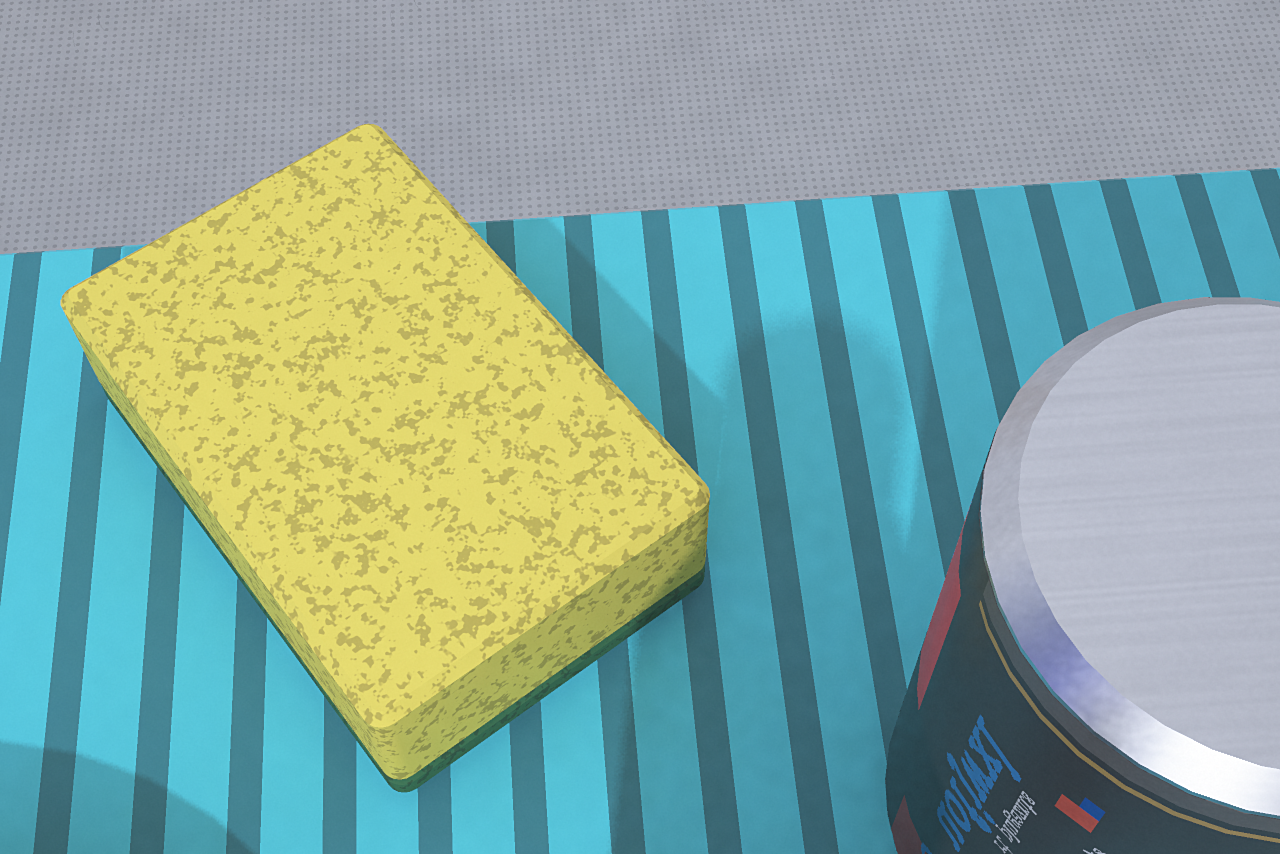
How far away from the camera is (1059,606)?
208 millimetres

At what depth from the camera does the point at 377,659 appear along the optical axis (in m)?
0.285

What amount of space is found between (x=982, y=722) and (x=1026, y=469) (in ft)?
0.124

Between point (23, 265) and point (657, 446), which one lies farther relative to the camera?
point (23, 265)

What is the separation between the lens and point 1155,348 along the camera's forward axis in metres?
0.227

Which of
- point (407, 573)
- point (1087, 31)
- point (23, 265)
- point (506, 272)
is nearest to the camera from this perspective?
point (407, 573)

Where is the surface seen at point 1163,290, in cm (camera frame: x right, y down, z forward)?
(11.2, -2.9, 36.7)

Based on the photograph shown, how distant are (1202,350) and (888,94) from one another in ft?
4.478

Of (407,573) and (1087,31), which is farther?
(1087,31)

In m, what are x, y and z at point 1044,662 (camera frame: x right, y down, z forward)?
(0.049, 0.028, 0.208)

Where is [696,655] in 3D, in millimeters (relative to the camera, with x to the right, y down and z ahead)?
(11, 43, 324)

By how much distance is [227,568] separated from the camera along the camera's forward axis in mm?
333

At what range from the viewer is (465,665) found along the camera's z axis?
0.939ft

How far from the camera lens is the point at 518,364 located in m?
0.315

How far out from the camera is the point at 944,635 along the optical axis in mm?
245

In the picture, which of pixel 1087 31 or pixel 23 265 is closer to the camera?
pixel 23 265

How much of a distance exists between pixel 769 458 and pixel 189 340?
0.115 meters

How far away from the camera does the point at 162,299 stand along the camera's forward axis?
12.72 inches

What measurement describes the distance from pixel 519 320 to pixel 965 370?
9.7cm

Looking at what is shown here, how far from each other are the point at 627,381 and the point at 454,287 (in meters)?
0.048

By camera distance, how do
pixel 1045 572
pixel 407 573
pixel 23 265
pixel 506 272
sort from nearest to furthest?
pixel 1045 572, pixel 407 573, pixel 506 272, pixel 23 265

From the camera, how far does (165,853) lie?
0.999 feet

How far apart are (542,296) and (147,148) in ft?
4.094
